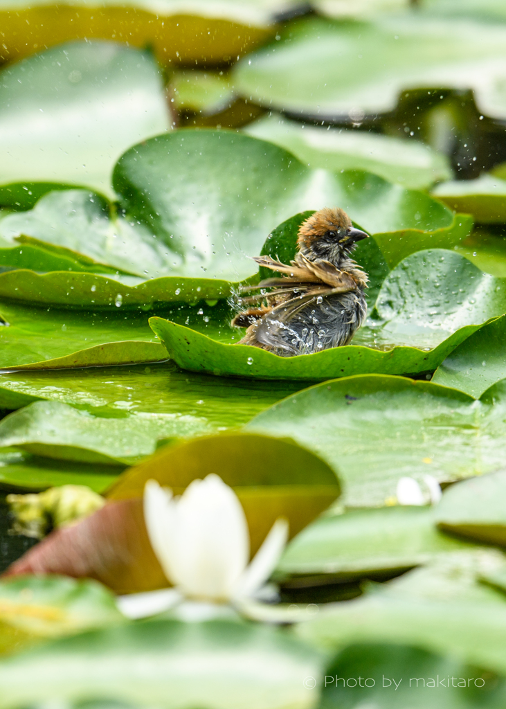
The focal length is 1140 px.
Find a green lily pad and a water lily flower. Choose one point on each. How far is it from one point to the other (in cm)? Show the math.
Green lily pad: pixel (248, 473), depth: about 43.9 cm
Water lily flower: pixel (205, 544), depth: about 38.6 cm
Difference across the image: about 2.3 cm
Depth difference = 43.9 - 38.6 = 5.3 cm
Straight-line distance = sqrt(difference across the image^2 + depth difference^2) = sqrt(2.3^2 + 5.3^2) = 5.8 cm
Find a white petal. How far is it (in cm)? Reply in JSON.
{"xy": [210, 539], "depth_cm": 38.7}
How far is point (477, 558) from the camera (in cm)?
41.2
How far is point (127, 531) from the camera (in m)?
0.406
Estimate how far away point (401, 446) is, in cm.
49.6
